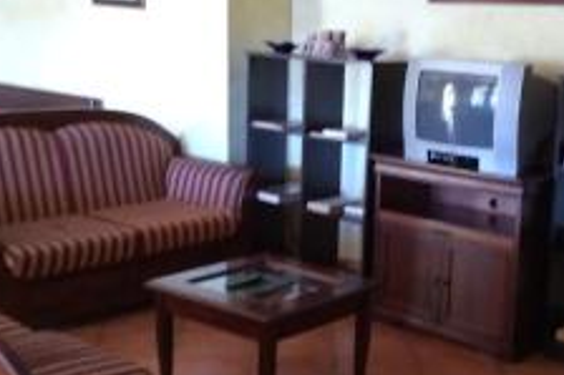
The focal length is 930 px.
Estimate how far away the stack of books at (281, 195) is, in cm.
491.4
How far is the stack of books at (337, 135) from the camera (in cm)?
470.7
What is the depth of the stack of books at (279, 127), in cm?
495.7
